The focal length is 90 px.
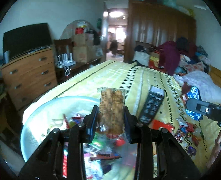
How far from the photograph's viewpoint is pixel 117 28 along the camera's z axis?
3.73 meters

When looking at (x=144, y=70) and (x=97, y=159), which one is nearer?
(x=97, y=159)

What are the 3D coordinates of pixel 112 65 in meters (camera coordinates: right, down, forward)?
(0.037, -0.307, 1.125)

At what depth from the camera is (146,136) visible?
6.0cm

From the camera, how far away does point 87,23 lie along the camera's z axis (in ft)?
4.73

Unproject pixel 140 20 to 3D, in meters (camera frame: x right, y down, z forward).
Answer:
(0.759, -1.659, 1.485)

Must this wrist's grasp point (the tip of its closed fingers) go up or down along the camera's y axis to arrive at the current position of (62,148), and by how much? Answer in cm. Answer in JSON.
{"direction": "down", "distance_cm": 2.0}

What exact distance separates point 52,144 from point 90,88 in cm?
55.9

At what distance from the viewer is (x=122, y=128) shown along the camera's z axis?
95 millimetres

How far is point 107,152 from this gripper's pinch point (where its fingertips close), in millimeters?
136

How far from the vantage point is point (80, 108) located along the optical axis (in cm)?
31.9

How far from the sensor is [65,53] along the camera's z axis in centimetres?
126.8

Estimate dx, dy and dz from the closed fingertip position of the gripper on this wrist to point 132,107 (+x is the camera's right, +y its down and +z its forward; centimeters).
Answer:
(13.9, 8.3, 34.8)

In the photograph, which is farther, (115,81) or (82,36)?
(82,36)

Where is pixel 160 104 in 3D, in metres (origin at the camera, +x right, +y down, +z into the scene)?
(0.214, 0.071, 0.301)

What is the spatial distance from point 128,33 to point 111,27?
2.81 meters

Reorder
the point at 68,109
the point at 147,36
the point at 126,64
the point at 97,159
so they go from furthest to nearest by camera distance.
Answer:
the point at 147,36 > the point at 126,64 > the point at 68,109 > the point at 97,159

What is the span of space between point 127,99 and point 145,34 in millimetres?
1907

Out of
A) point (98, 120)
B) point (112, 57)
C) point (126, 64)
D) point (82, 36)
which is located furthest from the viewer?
point (112, 57)

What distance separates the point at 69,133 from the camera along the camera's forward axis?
0.205 feet

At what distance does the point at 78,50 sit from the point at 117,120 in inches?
66.24

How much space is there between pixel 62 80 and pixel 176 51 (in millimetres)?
2251

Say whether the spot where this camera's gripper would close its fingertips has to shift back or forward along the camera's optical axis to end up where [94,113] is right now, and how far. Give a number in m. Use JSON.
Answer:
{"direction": "back", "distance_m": 0.035}

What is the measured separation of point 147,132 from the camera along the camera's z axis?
65mm

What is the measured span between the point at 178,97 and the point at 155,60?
3.709 feet

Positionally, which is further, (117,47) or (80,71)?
(117,47)

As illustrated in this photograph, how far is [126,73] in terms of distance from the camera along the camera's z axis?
0.93 m
